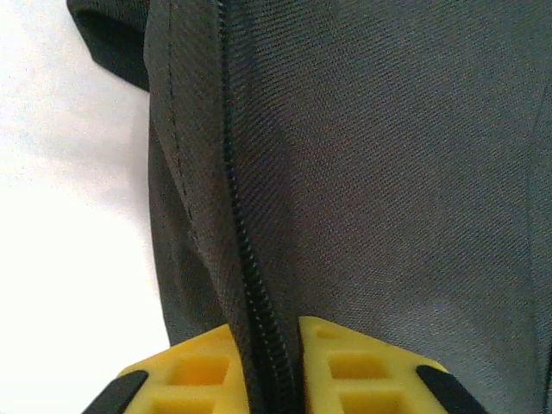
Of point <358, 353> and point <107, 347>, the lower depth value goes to point <358, 353>.
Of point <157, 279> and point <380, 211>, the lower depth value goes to point <380, 211>.
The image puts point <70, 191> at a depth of 13.0 cm.
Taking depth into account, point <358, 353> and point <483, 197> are 9.4 cm apart.
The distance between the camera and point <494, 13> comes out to 12.6 cm.
